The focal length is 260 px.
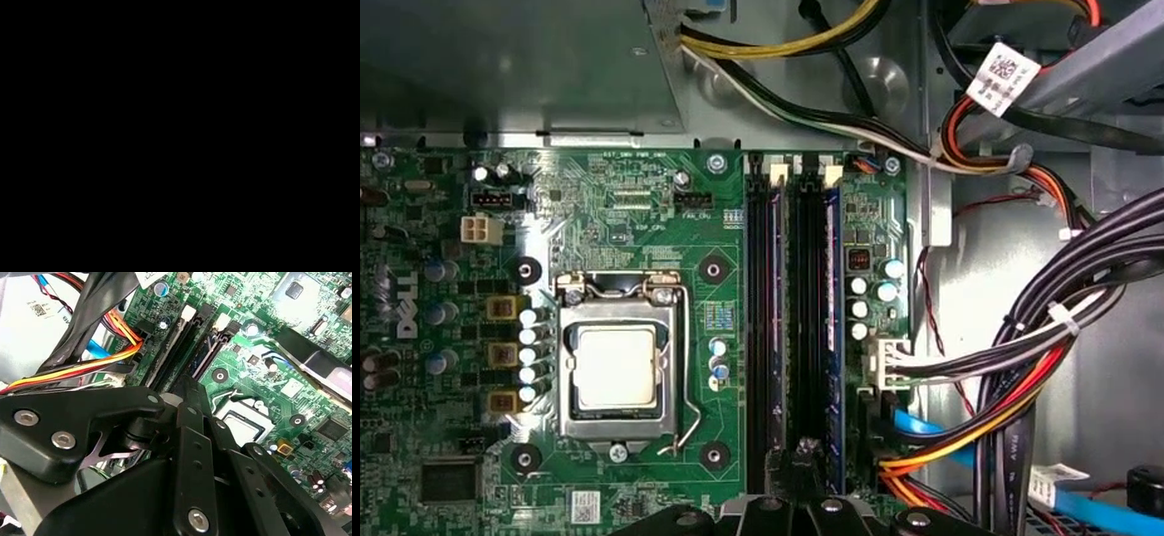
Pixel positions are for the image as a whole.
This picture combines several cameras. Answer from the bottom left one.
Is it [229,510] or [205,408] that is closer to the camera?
[229,510]

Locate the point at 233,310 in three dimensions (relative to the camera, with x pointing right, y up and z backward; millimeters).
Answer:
(37, 61, -174)

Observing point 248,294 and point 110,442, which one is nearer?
point 110,442

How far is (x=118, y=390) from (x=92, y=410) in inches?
0.85

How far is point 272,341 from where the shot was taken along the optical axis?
18.3 cm

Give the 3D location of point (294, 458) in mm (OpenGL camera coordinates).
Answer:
(104, -47, -231)

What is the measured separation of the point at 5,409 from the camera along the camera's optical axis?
7.3 cm

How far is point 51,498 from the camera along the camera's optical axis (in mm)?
68

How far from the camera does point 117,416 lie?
100 mm

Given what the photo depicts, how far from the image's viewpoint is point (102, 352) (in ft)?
0.505

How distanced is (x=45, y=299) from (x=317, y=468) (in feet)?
0.809

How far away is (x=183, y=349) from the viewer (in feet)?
0.596

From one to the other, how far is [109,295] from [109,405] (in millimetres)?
51

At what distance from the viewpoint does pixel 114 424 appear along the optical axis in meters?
0.103

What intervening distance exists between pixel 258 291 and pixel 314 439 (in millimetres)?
130

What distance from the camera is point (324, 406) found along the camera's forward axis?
8.09 inches

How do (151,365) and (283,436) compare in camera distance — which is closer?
(151,365)
